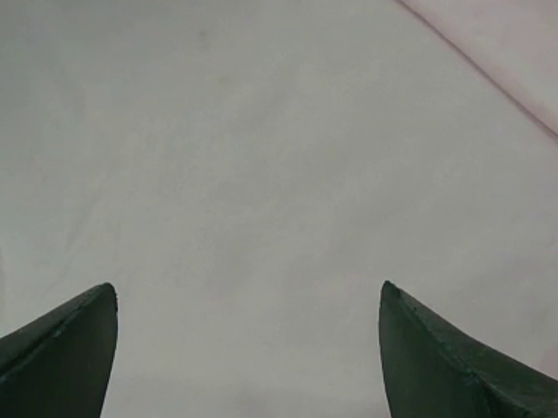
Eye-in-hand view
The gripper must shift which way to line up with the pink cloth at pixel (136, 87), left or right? Left
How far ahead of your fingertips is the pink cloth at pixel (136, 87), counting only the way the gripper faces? 19.2 cm
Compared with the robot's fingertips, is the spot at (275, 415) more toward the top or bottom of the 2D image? Bottom
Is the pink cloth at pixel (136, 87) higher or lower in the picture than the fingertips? Higher
